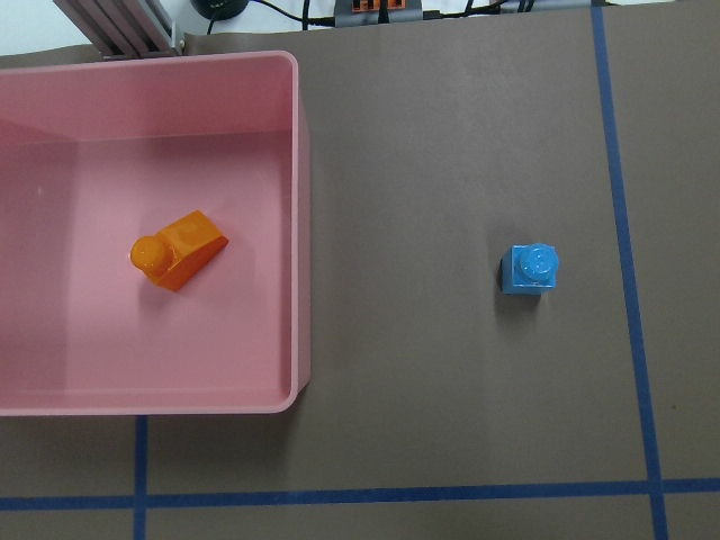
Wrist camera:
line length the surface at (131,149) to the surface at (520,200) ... 339mm
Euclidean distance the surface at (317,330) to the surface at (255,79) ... 197mm
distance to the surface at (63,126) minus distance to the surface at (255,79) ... 58mm
